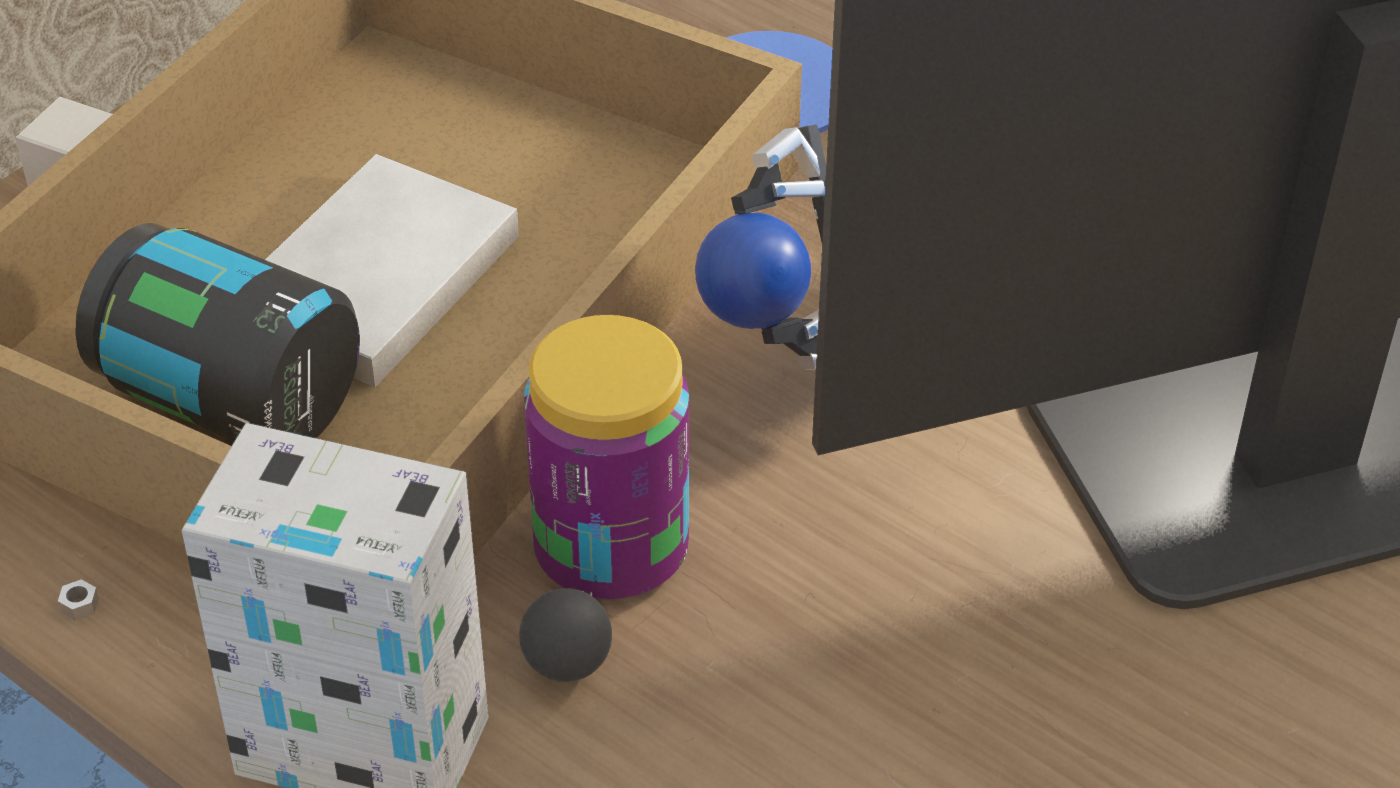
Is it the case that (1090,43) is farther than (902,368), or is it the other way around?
(902,368)

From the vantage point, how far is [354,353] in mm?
1235

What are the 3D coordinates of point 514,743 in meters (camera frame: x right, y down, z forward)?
(-0.084, 0.158, 1.108)

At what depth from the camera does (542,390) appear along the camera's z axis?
1.092 meters

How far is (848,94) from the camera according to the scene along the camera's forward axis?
0.981 metres

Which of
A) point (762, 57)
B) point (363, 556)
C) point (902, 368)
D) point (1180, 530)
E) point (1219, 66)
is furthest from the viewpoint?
point (762, 57)

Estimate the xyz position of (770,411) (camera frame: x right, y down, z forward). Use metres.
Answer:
(0.036, 0.009, 1.258)

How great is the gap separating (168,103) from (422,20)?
189mm

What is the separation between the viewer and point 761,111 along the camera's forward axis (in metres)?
1.314

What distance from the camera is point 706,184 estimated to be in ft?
4.206

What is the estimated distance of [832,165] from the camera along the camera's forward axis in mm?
1006

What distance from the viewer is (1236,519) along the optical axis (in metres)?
1.193

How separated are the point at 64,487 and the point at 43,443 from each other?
0.029 meters

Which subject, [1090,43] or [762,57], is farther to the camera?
[762,57]

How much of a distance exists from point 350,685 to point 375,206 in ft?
1.269

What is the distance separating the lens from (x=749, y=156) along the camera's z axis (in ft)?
4.338

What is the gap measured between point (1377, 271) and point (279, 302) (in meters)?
0.516
